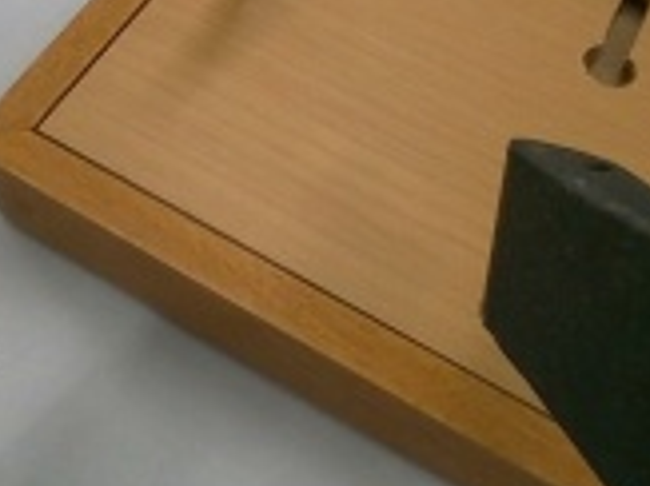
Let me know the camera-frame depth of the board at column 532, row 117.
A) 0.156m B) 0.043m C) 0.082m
A) 0.156m
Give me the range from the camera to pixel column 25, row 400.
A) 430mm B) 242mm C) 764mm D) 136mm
D) 136mm
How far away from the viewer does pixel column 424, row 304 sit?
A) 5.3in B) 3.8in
A) 5.3in
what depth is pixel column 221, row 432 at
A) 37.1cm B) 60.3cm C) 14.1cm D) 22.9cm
C) 14.1cm
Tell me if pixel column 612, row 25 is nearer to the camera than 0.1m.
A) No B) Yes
A) No
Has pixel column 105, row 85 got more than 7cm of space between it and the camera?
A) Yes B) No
A) Yes
